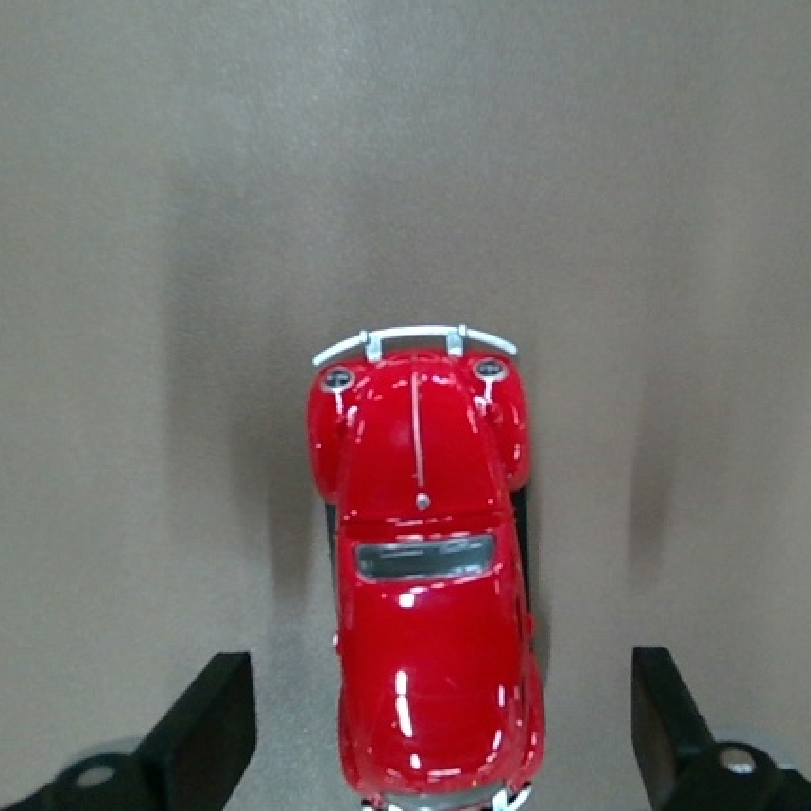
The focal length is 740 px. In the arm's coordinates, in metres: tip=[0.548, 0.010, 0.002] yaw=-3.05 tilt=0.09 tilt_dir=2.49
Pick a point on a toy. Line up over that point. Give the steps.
Toy: pixel (426, 579)
Where the gripper would land: (445, 672)
Offset right in the picture ≈ -0.002 m
Offset up in the picture ≈ 0.029 m
Picture right, in the arm's axes = (cos(yaw), sin(yaw)) = (cos(-3.05), sin(-3.05)) = (-0.996, -0.091)
Picture up, in the arm's axes = (-sin(yaw), cos(yaw)) = (0.091, -0.996)
Move = offset right × picture right + offset up × picture up = -0.002 × (-0.996, -0.091) + 0.029 × (0.091, -0.996) = (0.005, -0.029) m
Goal = tip + move = (0.548, 0.010) + (0.005, -0.029) = (0.553, -0.019) m
Distance to move = √(0.005² + (-0.029)²) = 0.029 m
Lined up before moving (within 0.02 m)? 0.029 ≥ 0.02, so no
